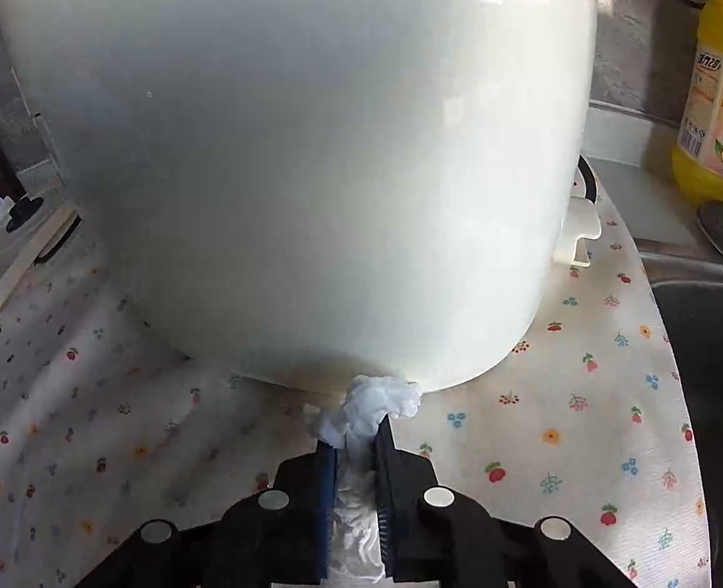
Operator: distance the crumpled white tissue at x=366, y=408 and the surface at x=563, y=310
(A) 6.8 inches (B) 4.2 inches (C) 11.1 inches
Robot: (B) 4.2 inches
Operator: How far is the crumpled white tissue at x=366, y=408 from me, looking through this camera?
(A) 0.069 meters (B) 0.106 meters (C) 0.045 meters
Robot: (B) 0.106 meters
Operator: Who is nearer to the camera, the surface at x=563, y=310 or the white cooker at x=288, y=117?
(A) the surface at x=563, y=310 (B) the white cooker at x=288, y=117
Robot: (B) the white cooker at x=288, y=117
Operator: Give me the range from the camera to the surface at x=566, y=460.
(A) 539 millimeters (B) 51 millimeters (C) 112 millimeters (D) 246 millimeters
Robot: (C) 112 millimeters
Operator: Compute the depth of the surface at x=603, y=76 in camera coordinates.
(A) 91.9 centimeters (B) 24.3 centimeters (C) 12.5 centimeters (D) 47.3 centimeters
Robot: (B) 24.3 centimeters
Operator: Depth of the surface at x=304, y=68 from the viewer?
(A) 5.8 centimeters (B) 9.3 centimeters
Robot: (A) 5.8 centimeters
